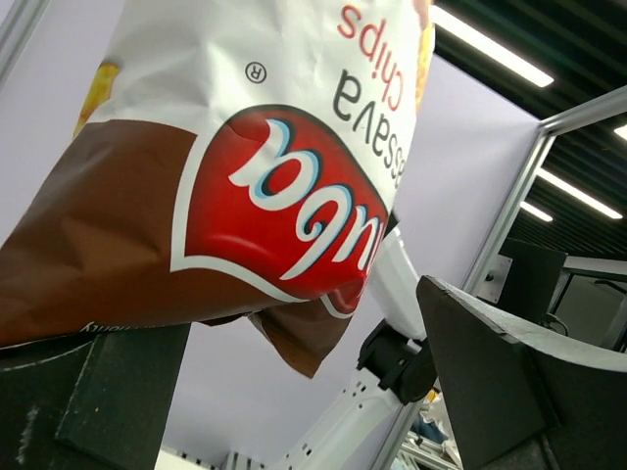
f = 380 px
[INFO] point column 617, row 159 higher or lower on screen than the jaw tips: higher
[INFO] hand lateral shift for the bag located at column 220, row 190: left 0.9 inches
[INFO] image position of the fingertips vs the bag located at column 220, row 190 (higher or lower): lower
